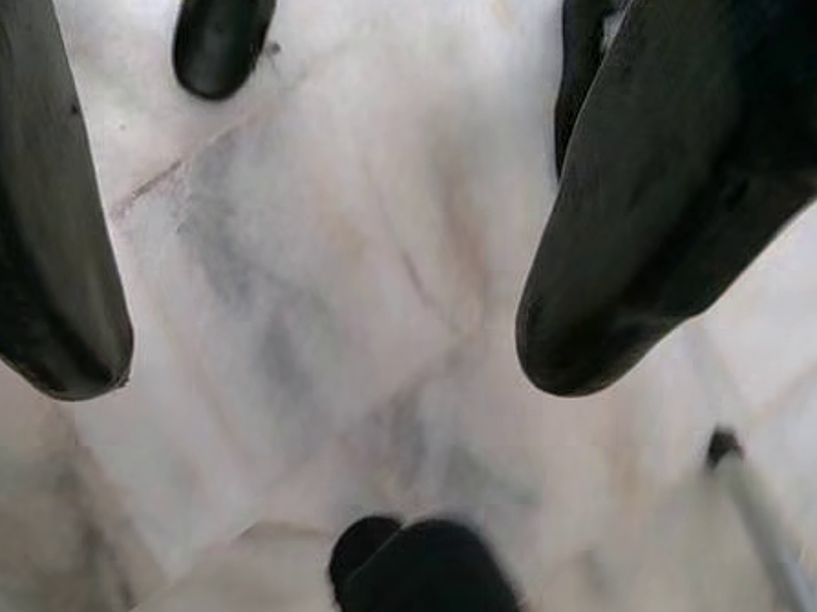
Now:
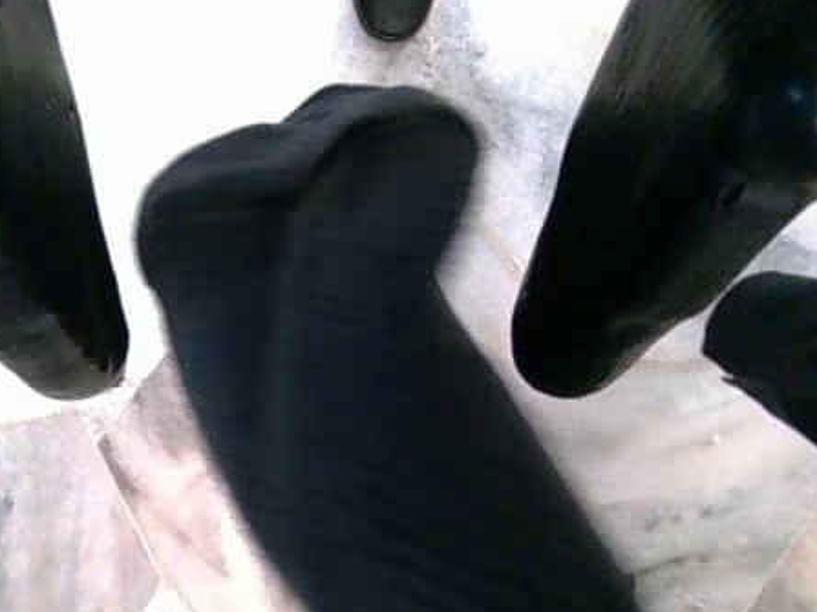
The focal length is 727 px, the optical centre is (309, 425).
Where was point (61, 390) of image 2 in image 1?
on the gripper
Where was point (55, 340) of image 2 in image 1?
on the gripper
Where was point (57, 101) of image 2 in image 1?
on the gripper
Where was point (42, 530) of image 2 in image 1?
out of view
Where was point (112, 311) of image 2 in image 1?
on the gripper
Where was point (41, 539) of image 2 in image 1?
out of view
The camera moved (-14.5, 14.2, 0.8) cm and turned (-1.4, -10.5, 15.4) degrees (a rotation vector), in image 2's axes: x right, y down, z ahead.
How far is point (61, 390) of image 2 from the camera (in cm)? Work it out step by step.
Match in image 1: it moves with the camera, so can't triangulate
Depth by eye ≈ 9.5 cm
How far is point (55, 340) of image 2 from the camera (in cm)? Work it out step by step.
Match in image 1: it moves with the camera, so can't triangulate
Depth by eye ≈ 7.8 cm
